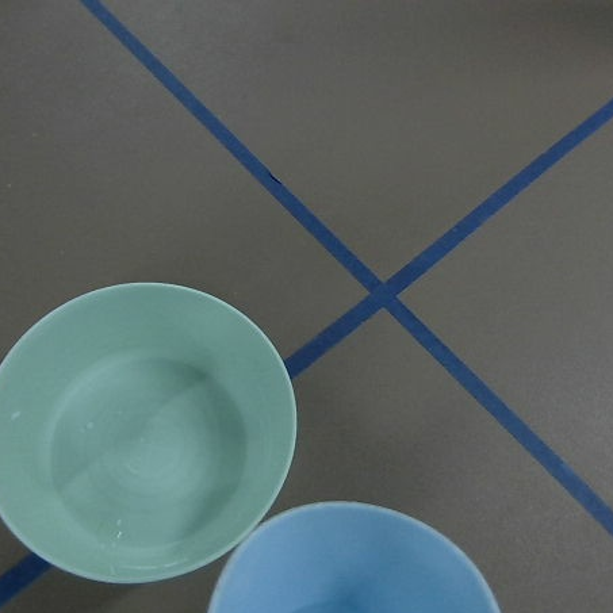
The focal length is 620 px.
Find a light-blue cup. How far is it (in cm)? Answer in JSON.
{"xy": [333, 575], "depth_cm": 17.6}
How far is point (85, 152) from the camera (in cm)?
34.8
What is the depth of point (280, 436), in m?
0.256
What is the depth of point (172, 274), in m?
0.322
